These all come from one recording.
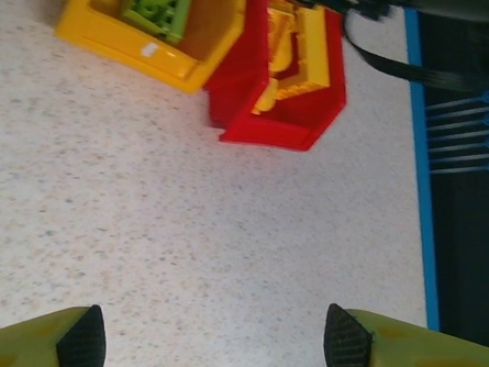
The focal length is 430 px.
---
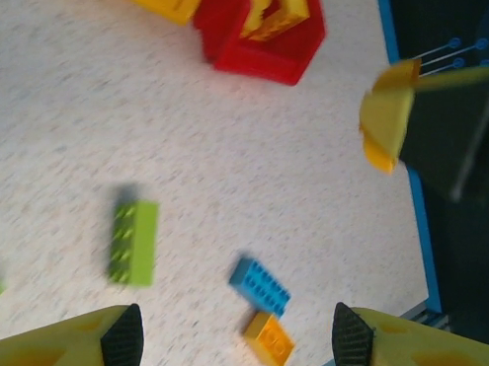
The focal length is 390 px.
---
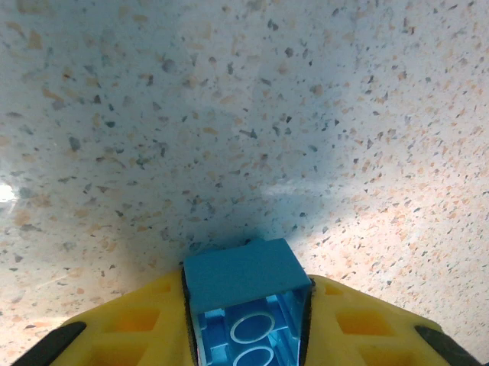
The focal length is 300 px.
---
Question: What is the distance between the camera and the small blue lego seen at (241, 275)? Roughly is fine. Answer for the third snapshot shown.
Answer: 82 millimetres

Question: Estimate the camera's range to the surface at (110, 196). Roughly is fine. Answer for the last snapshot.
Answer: 74 millimetres

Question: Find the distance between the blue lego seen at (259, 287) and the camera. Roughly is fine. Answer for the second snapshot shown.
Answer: 369 millimetres

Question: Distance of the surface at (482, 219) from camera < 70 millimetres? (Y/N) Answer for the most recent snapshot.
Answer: N

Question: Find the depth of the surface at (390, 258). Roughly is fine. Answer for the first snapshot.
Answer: 620 millimetres

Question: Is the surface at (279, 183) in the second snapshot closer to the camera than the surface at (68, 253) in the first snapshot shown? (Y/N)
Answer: N

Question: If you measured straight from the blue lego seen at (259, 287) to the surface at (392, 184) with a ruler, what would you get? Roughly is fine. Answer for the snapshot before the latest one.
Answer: 360 millimetres

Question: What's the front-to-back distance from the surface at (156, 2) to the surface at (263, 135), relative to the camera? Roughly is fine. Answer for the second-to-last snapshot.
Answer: 117 millimetres

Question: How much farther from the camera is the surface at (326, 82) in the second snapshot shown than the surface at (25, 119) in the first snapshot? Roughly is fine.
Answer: 264 millimetres

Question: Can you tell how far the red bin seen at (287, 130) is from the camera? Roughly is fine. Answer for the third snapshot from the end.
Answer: 410 millimetres

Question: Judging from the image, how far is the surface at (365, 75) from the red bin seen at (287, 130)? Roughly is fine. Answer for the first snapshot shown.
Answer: 259 millimetres

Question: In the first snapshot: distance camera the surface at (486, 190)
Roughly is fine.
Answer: 692 millimetres

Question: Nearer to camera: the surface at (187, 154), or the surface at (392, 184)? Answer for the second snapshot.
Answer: the surface at (187, 154)

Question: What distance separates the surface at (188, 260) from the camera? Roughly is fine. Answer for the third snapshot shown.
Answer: 87 millimetres

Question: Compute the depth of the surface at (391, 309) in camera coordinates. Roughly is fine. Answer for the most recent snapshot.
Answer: 67 millimetres

